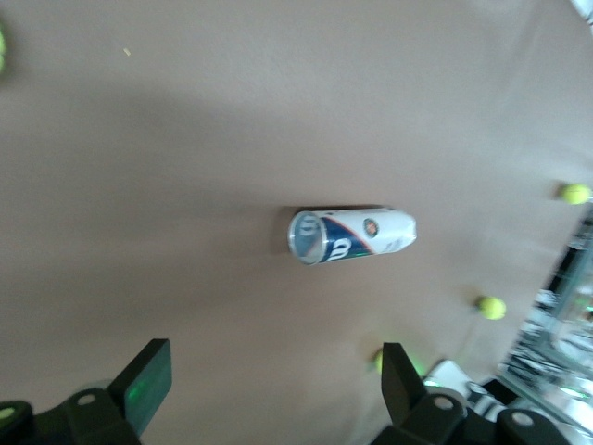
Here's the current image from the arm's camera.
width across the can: 6.9 cm
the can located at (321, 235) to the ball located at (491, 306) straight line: 84.0 cm
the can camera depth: 47.5 cm
